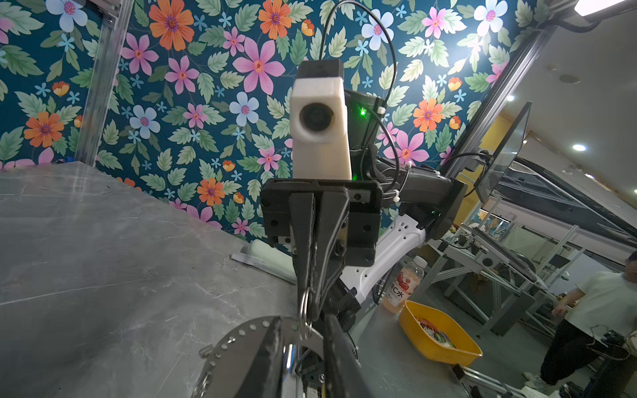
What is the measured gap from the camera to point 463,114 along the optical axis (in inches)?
26.29

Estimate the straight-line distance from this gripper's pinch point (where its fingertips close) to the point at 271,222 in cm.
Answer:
11.6

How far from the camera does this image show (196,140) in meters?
0.685

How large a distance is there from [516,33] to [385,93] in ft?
1.223

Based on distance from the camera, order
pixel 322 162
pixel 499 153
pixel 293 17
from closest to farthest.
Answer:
pixel 322 162 < pixel 499 153 < pixel 293 17

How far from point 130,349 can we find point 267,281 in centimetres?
30.9

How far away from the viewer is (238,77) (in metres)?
0.640

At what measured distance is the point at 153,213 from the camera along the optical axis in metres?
0.598

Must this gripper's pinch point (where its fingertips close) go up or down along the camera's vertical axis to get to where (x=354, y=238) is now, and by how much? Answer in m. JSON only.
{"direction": "up", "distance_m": 0.021}

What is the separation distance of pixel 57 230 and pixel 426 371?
89.1 centimetres

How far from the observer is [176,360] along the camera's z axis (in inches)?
13.26

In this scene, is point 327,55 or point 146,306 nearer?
point 146,306

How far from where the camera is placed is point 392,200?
0.306 meters

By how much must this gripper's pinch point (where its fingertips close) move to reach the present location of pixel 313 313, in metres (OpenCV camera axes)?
(0.005, 0.006, 0.027)

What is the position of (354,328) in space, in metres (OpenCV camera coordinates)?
(0.130, 0.318, 0.593)

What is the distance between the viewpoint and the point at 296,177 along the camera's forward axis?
0.651 feet

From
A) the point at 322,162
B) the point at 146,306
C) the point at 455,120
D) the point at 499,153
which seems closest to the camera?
the point at 322,162

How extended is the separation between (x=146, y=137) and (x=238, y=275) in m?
0.489

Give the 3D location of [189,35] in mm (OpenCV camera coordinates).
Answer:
(-318, -425, 609)

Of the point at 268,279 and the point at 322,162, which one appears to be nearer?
the point at 322,162

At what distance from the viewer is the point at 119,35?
596 mm

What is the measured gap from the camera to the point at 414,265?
2.412ft

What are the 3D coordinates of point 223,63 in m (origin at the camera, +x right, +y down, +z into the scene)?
(-0.231, -0.364, 0.628)

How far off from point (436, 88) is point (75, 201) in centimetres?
96.3

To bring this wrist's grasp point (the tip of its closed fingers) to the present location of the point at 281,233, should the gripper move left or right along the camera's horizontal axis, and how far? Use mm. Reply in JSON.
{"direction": "left", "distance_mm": 22}

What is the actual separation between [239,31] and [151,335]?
0.683 meters
